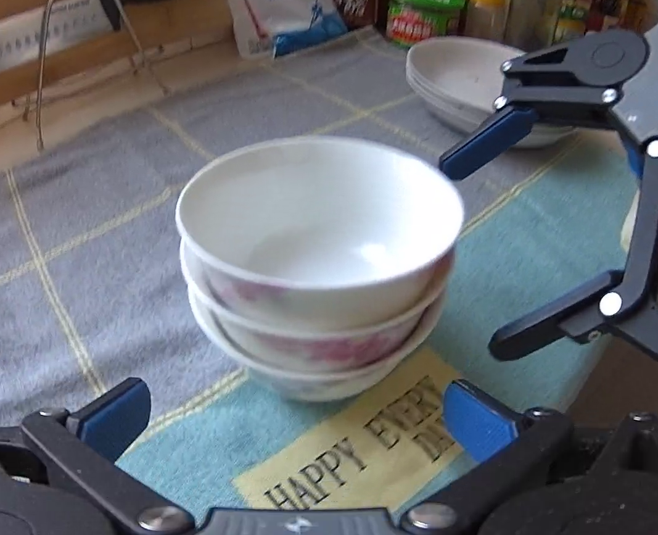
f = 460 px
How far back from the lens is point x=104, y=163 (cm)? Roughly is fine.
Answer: approximately 34 cm
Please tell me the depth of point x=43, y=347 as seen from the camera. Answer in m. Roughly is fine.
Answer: approximately 0.21 m
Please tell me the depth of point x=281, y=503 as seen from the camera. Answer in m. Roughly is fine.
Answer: approximately 0.17 m
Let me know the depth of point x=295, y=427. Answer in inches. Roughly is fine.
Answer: approximately 8 in
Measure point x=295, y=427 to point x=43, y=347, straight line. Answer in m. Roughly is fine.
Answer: approximately 0.15 m
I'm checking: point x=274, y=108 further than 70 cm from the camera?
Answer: nope
